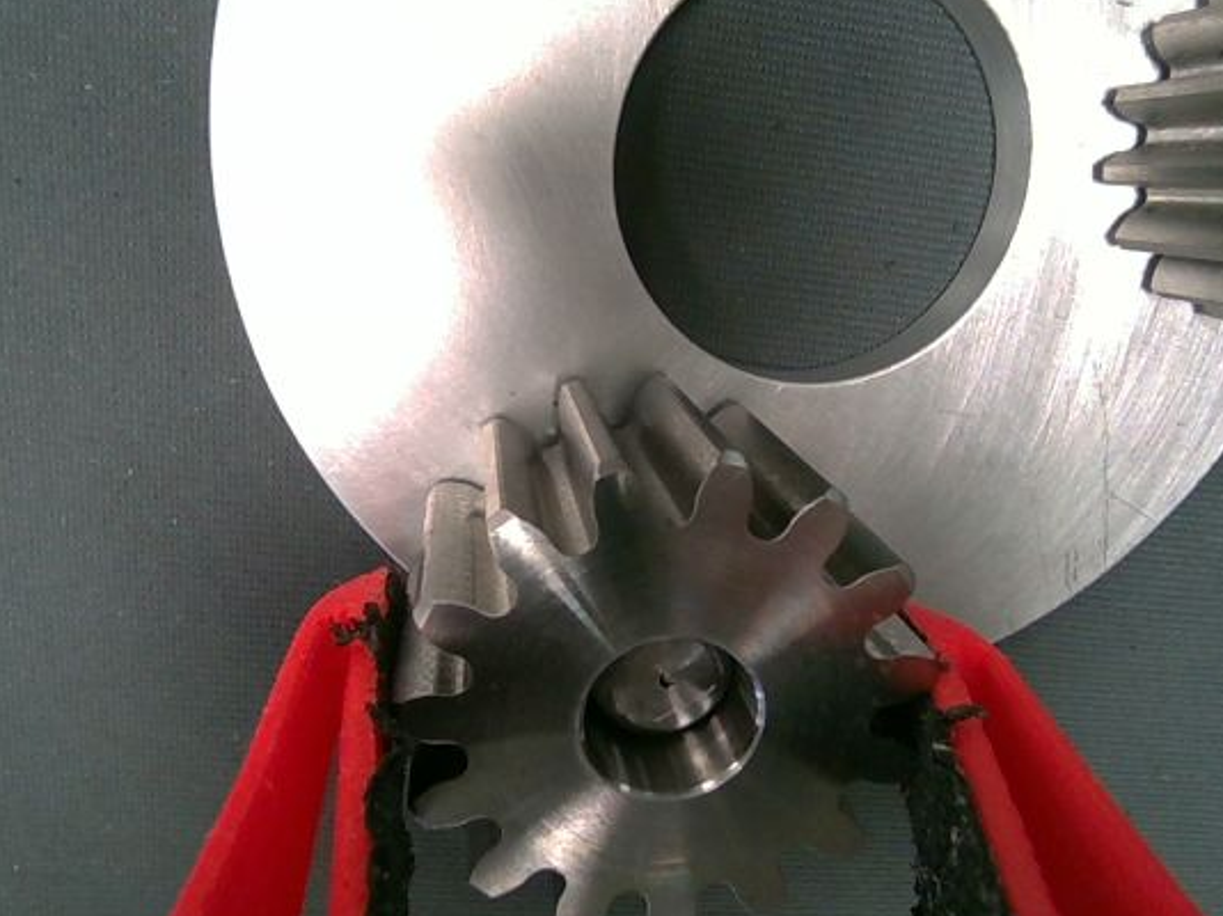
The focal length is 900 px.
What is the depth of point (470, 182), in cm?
9.7
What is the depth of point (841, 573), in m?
0.08
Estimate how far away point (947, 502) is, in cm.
11.4
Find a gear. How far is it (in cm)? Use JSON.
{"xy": [672, 685], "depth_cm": 8.2}
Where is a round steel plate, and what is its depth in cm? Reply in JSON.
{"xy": [422, 67], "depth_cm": 9.3}
